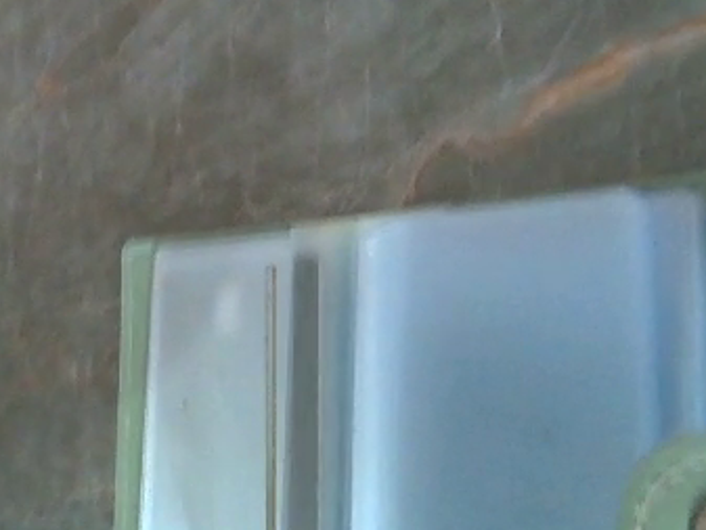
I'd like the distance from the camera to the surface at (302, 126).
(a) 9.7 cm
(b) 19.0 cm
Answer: (b) 19.0 cm
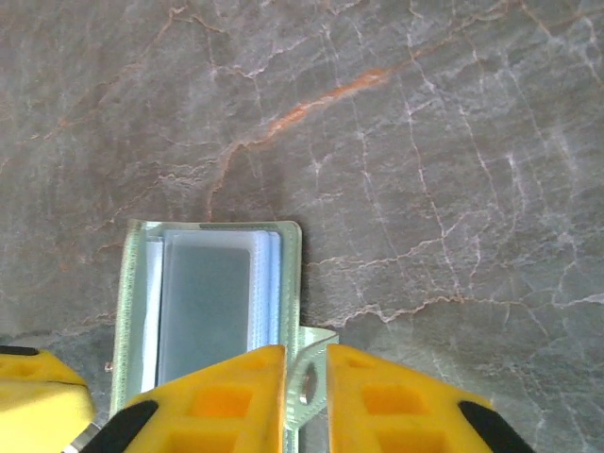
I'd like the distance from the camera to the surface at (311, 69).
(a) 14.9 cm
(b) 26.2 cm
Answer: (a) 14.9 cm
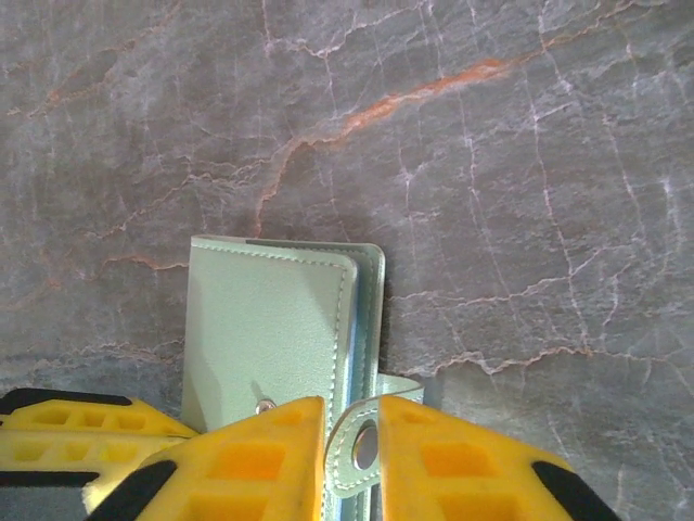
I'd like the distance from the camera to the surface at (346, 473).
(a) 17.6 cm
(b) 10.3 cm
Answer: (b) 10.3 cm
